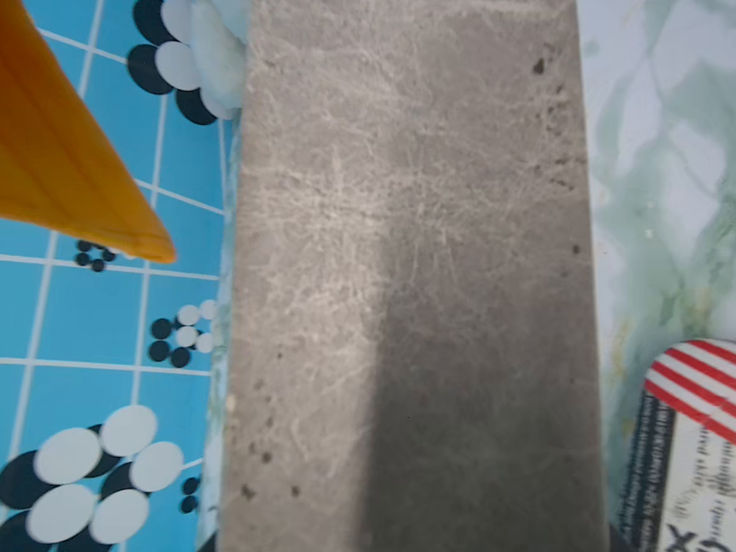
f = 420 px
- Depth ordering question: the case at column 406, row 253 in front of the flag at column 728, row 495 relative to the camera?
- Yes.
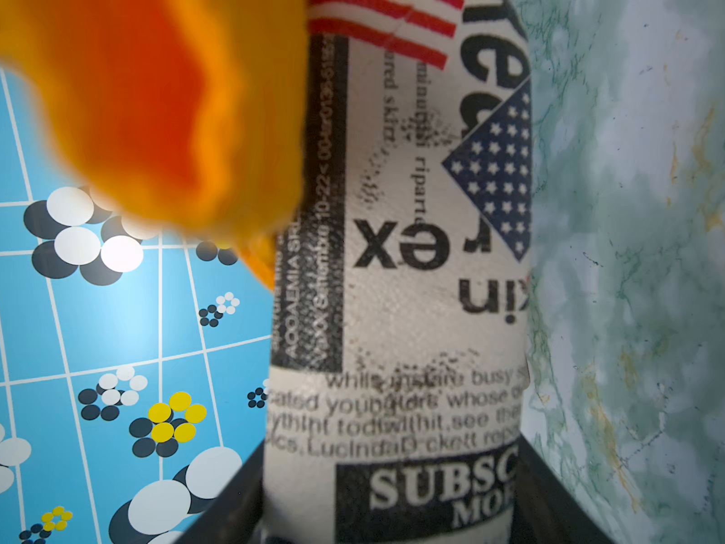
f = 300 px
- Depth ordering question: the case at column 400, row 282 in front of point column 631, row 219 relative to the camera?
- Yes.
